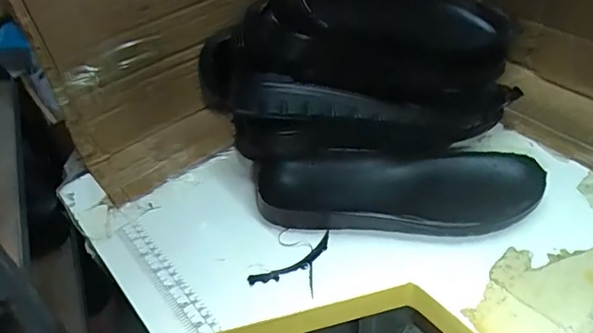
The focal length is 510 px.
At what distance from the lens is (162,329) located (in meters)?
0.438

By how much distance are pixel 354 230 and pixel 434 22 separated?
0.273 metres

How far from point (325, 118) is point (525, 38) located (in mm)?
287

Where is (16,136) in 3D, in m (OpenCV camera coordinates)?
(-0.500, -0.053, 0.908)

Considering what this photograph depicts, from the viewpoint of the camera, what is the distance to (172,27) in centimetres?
62.1

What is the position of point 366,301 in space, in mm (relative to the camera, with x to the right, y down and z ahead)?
(62, 120, 452)

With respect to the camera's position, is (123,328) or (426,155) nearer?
(426,155)

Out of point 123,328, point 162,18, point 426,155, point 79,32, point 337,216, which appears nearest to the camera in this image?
point 337,216

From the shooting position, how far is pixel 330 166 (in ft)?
1.743

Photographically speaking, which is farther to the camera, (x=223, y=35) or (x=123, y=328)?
(x=123, y=328)

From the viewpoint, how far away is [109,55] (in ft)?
1.871

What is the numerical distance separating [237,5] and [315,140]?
0.724 feet

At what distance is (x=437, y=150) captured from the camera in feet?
1.773

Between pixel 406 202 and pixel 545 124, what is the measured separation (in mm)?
210

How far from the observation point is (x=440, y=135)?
0.533 metres

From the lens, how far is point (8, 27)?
91.2cm

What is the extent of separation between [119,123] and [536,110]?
1.621 feet

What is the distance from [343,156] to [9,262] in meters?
0.415

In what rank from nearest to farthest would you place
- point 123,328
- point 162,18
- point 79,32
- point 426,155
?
point 426,155 < point 162,18 < point 79,32 < point 123,328

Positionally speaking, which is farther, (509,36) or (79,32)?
(79,32)

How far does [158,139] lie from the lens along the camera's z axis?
612 millimetres

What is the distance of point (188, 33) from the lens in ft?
2.041

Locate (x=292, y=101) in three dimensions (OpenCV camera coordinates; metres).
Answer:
(-0.004, -0.062, 0.483)
